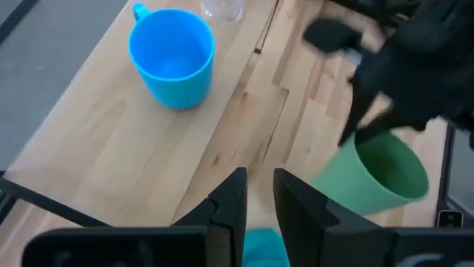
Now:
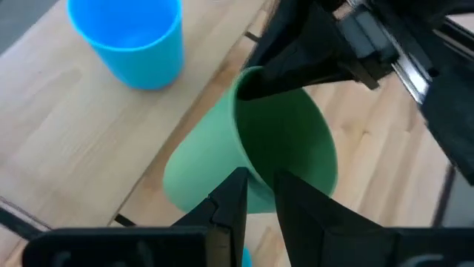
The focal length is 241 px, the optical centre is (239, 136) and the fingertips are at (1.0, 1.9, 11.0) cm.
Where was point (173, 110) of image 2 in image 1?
[206, 125]
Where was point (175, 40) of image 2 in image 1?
[208, 70]
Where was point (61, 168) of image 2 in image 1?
[126, 182]
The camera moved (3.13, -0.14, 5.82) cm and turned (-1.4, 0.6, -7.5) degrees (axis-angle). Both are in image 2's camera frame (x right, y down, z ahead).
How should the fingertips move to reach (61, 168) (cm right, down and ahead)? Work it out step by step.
In image 1: (126, 182)
Lens distortion: small
Without the rotation = (126, 182) rotated by (1.4, -0.6, 7.5) degrees = (119, 161)
Disparity in x = 119 - 61 = 58 px
Pixels from centre = 119 - 239 = -120 px
Depth = (focal length * move right - pixels from centre * move ahead) / disparity = (241 * 3.13 - (-120) * 5.82) / 58 = (754.33 - (-698.4)) / 58 = 1452.73 / 58 = 25.0 cm
Right of the camera: about -18.7 cm
Down from the camera: about 3.4 cm
Offset = (right, down, depth) - fingertips = (-18.7, 3.4, 25.0) - (1.0, 1.9, 11.0) = (-19.7, 1.5, 14.0) cm
Would closing now pinch that exact spot? no
